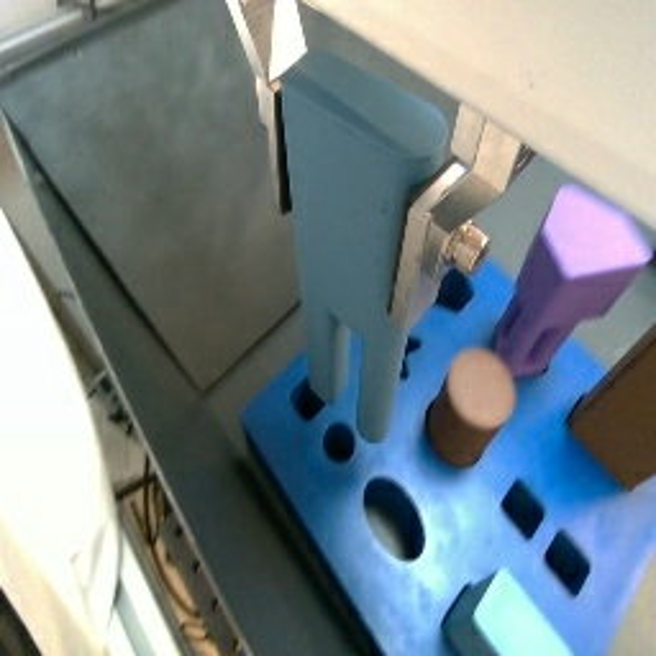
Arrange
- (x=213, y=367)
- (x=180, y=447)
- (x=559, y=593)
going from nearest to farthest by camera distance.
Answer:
(x=180, y=447) < (x=559, y=593) < (x=213, y=367)

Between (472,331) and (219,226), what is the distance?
21.7cm

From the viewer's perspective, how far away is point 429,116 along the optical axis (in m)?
0.112

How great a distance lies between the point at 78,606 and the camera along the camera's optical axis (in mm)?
268

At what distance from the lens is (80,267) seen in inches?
9.41

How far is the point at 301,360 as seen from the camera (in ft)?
1.001

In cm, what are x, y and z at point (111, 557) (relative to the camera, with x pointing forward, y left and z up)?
(29.4, 15.4, -12.6)

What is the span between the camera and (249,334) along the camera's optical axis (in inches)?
14.21

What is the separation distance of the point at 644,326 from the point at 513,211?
0.493 feet

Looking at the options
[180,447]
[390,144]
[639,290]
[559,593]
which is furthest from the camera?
[639,290]

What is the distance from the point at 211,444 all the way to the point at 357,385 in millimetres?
108

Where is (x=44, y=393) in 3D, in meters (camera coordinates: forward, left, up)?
(0.305, 0.211, -0.036)

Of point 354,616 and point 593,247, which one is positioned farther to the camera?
point 354,616

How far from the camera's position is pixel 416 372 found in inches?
11.87

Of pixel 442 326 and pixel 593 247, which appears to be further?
pixel 442 326

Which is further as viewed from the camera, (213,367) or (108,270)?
(213,367)

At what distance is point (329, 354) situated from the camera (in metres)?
0.205

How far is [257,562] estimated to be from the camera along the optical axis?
214 mm

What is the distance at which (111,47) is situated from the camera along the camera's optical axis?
28.7 centimetres

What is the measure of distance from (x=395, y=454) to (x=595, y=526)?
0.430 feet

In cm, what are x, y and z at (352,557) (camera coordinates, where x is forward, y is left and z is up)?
(24.8, -2.0, -10.5)

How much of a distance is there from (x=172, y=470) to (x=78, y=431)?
0.181m

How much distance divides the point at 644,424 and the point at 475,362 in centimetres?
10.1
